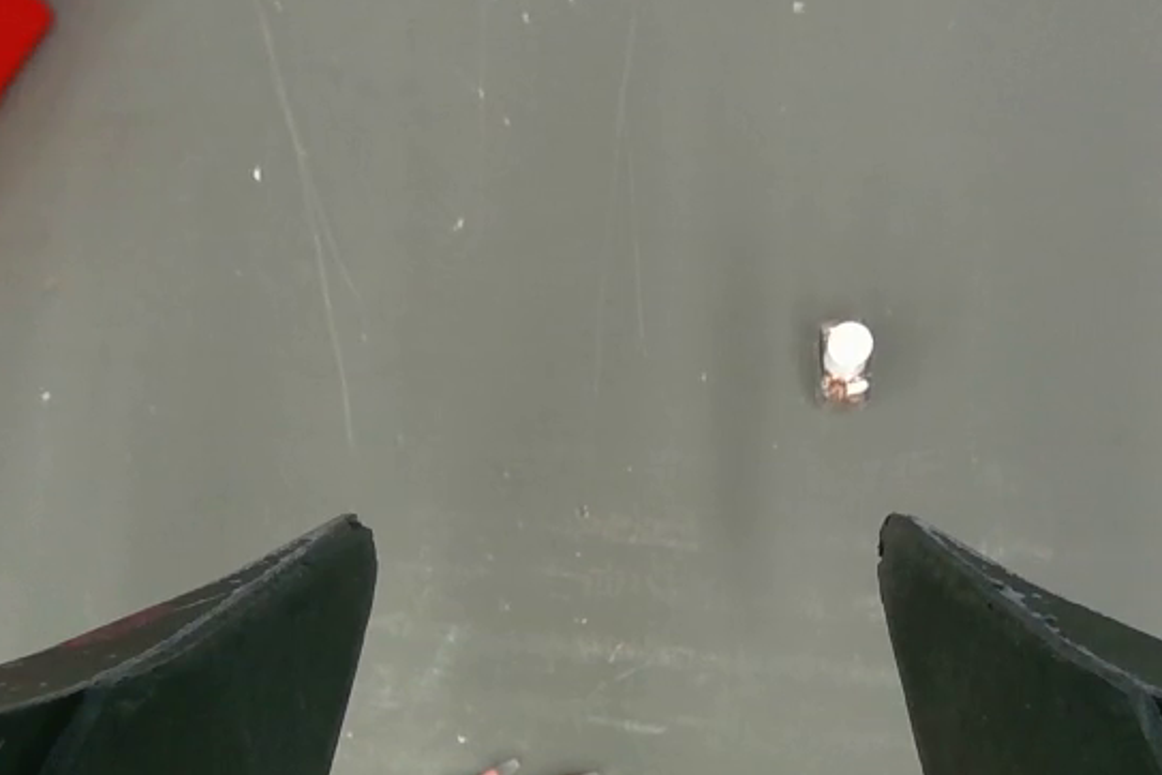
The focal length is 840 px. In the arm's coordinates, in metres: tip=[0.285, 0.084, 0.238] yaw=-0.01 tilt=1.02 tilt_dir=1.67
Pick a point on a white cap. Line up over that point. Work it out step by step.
White cap: at (850, 345)
Going straight down, the gripper lands at: (722, 535)
Gap right in the image ≈ 0.054 m
Gap up in the image ≈ 0.073 m
Image right, in the arm's axes = (cos(yaw), sin(yaw)) = (cos(-0.01), sin(-0.01)) = (1.000, -0.010)
Image up, in the arm's axes = (-sin(yaw), cos(yaw)) = (0.010, 1.000)
Move = gap right × image right + gap up × image up = 0.054 × (1.000, -0.010) + 0.073 × (0.010, 1.000) = (0.055, 0.072) m
Target = tip + move = (0.285, 0.084) + (0.055, 0.072) = (0.340, 0.156) m
Distance to move = √(0.055² + 0.072²) = 0.091 m
Already lined up (within 0.02 m)? 0.091 ≥ 0.02, so no
